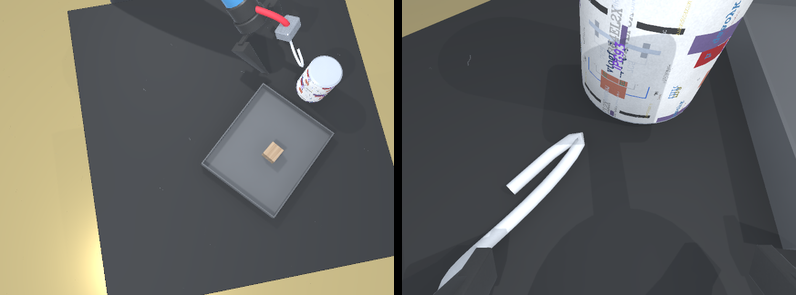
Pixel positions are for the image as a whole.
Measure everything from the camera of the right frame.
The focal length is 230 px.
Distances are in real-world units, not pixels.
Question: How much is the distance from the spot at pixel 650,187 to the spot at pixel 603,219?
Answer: Straight line: 3.0 cm.

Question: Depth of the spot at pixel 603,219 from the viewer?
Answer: 11.1 cm from the camera.

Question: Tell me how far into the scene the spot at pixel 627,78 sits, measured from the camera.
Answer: Its depth is about 10.4 cm.

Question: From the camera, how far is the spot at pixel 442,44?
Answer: Roughly 16.4 cm from the viewpoint.

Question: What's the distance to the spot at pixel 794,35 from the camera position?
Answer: Somewhere near 18.0 cm.

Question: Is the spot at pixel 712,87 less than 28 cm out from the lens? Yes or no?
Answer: yes

